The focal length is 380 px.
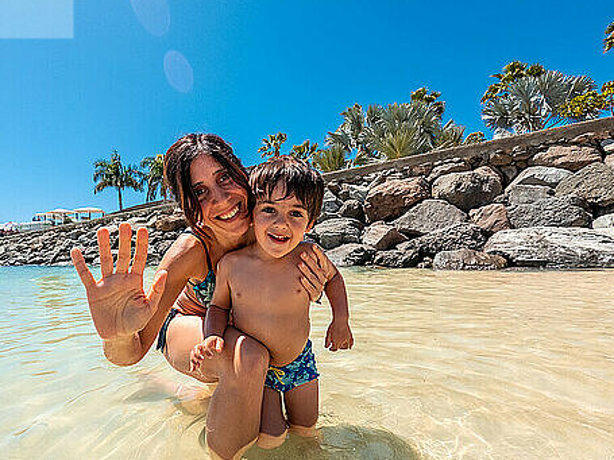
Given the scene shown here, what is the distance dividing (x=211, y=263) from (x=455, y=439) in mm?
1314

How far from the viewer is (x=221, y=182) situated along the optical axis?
1.65 metres

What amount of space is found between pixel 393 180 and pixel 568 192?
4.27 metres

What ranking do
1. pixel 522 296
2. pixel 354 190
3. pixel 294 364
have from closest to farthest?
pixel 294 364, pixel 522 296, pixel 354 190

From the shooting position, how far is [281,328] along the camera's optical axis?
4.97 ft

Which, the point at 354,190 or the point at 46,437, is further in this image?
the point at 354,190

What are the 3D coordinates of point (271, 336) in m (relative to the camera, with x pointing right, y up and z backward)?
(-0.15, -0.43, -1.50)

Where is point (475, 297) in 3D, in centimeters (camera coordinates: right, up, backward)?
(202, -82, -475)

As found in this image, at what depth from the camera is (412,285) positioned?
6.02m

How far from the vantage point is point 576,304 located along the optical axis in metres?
4.13

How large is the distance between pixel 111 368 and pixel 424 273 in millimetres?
6470

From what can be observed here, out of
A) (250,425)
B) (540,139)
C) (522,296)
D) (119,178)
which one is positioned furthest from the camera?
(119,178)

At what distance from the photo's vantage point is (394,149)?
1439 centimetres

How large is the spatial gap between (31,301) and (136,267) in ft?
19.9

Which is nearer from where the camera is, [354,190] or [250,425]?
[250,425]

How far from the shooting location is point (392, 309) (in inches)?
165

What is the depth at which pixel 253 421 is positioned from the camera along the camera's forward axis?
1340 millimetres

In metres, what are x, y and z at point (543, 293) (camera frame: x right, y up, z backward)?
(2.86, -0.79, -4.88)

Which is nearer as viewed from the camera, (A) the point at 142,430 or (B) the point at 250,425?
(B) the point at 250,425

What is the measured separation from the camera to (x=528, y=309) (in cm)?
396

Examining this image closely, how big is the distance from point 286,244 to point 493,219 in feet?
30.5

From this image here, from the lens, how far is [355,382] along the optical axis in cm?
218

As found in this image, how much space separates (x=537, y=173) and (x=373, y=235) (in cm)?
422
